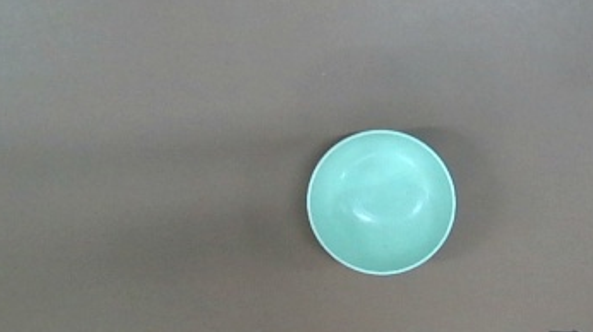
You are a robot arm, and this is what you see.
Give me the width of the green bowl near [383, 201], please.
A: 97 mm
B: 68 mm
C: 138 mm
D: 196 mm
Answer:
C
